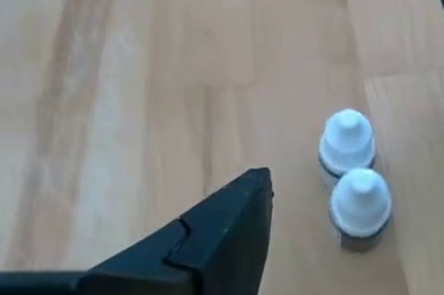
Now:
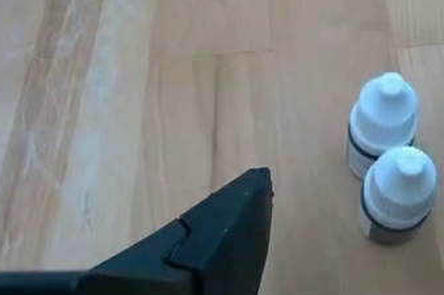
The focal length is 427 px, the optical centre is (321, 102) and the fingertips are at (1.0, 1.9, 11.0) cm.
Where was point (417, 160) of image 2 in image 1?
[368, 181]
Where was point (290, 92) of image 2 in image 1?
[271, 120]
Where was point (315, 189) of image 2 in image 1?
[296, 203]
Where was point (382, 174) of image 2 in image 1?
[342, 192]
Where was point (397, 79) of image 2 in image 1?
[353, 114]
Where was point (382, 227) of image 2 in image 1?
[348, 236]
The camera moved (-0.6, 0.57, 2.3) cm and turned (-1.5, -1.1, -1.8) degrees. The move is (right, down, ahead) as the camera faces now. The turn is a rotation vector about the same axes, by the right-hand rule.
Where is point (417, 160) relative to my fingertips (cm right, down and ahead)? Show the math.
Same point in image 1: (368, 181)
Lens distortion: small
Without the rotation = (368, 181) rotated by (1.5, 1.1, 1.8) degrees = (374, 171)
Parallax in x = 374 − 417 = -43 px
Pixels from centre = 374 − 321 = 53 px
Depth = (focal length × move right − pixels from centre × move ahead) ÷ parallax = (427 × (-0.6) − 53 × 2.3) ÷ (-43) = (-256.2 − 121.9) ÷ (-43) = -378.1 ÷ (-43) = 8.8 cm
Right of the camera = (x − centre x) × depth ÷ focal length = (417 − 321) × 8.8 ÷ 427 = 2.0 cm
Down from the camera = (y − centre y) × depth ÷ focal length = (160 − 102) × 8.8 ÷ 427 = 1.2 cm
From the fingertips = (right, down, depth) − fingertips = (2.0, 1.2, 8.8) − (1.0, 1.9, 11.0) = (1.0, -0.7, -2.2) cm
Between the fingers? maybe
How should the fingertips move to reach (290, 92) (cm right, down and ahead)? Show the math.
Same point in image 1: (271, 120)
Lens distortion: small
Without the rotation = (271, 120) rotated by (1.5, 1.1, 1.8) degrees = (279, 107)
Parallax in y = 107 − 92 = 15 px
Pixels from centre = 107 − 102 = 5 px
Depth = (focal length × move down − pixels from centre × move ahead) ÷ parallax = (427 × 0.57 − 5 × 2.3) ÷ 15 = (243.39 − 11.5) ÷ 15 = 231.89 ÷ 15 = 15.5 cm
Right of the camera = (x − centre x) × depth ÷ focal length = (290 − 321) × 15.5 ÷ 427 = -1.1 cm
Down from the camera = (y − centre y) × depth ÷ focal length = (92 − 102) × 15.5 ÷ 427 = -0.4 cm
From the fingertips = (right, down, depth) − fingertips = (-1.1, -0.4, 15.5) − (1.0, 1.9, 11.0) = (-2.1, -2.3, 4.5) cm
Between the fingers? no
